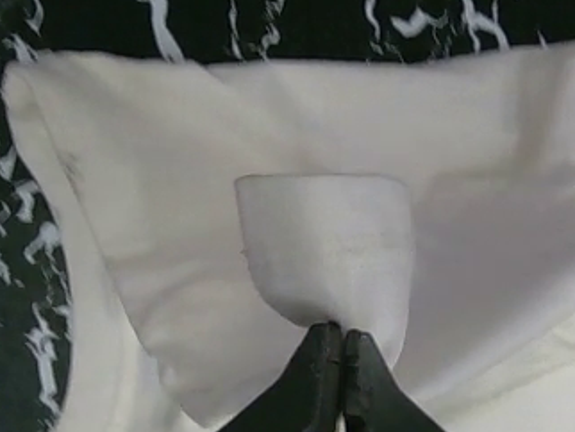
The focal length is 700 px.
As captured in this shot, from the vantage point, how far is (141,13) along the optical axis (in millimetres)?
307

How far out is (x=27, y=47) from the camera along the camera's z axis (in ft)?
1.009

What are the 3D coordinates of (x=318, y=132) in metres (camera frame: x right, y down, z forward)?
(0.014, -0.036, 0.312)

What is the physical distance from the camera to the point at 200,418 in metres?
0.305

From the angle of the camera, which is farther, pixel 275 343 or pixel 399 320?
pixel 275 343

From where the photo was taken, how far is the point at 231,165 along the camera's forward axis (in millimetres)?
313

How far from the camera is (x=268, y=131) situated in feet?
1.020

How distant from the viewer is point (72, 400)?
0.323 metres

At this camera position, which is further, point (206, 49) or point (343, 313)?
point (206, 49)

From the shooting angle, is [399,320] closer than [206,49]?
Yes

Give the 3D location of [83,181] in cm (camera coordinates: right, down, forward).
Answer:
(-8.8, -1.5, 31.2)

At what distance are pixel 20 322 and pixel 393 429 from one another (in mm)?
267

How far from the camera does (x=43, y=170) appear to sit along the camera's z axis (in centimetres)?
31.2

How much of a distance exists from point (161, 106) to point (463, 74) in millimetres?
133

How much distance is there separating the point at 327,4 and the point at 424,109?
6.2 centimetres

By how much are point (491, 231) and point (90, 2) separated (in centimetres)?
19.9

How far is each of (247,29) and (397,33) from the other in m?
0.066

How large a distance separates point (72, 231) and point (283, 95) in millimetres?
110

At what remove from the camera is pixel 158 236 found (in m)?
0.316

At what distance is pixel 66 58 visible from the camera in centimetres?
30.7

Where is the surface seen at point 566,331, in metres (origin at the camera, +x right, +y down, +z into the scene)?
(0.133, 0.055, 0.318)
